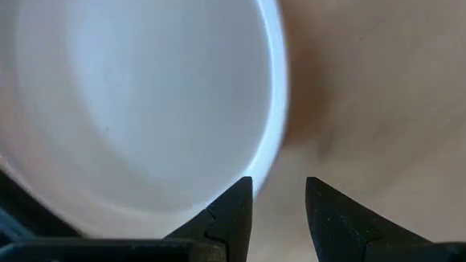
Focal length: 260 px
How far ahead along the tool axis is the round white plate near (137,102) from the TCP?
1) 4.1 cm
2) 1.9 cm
1)

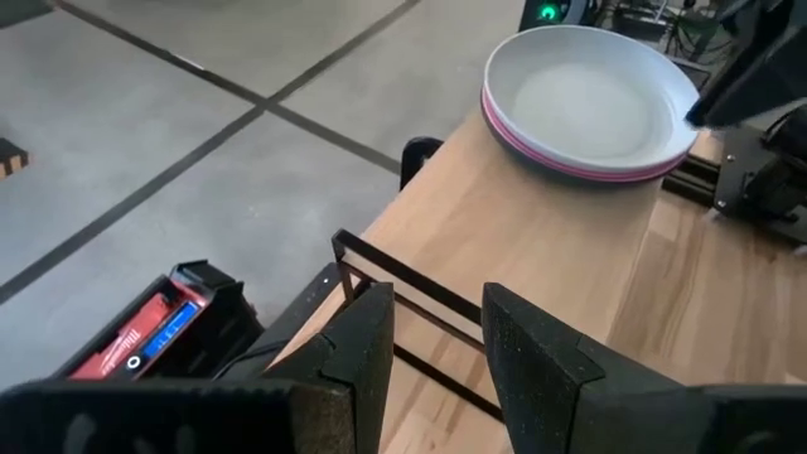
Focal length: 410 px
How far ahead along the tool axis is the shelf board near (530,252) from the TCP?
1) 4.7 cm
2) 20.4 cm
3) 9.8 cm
2)

